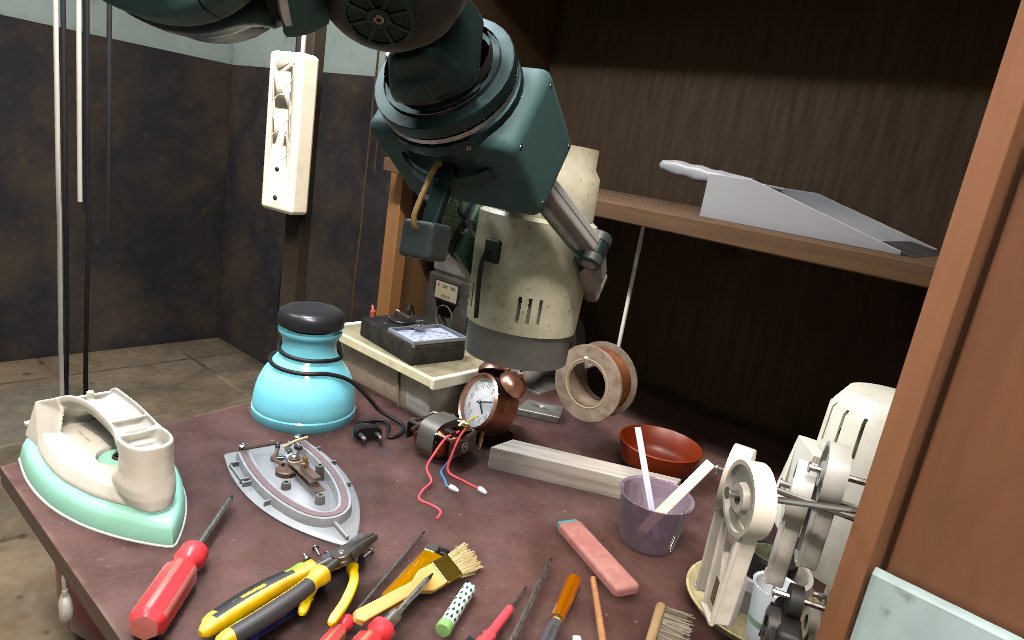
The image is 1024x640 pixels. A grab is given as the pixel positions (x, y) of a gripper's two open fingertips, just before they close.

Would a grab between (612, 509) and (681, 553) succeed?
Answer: Yes

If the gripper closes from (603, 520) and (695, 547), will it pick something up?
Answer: Yes

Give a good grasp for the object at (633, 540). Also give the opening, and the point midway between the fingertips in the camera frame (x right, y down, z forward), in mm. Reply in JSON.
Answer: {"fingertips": [[603, 521], [693, 549]], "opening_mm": 88, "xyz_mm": [131, 208, 630]}

